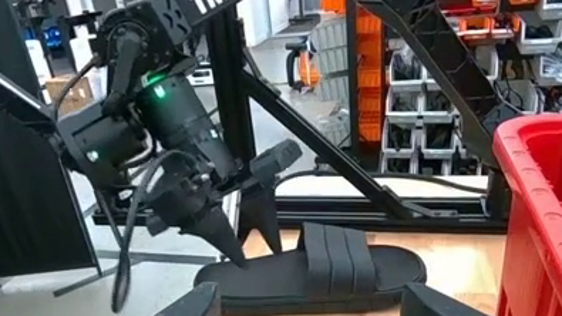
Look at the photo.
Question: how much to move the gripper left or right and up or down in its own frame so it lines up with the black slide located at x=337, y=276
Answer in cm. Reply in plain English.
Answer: To center the black slide located at x=337, y=276 on the tool axis, the gripper moves 6.7 cm right and 17.3 cm down.

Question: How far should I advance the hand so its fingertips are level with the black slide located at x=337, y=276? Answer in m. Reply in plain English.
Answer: The forward distance from the fingertips along the tool axis to the black slide located at x=337, y=276 is 0.344 m.

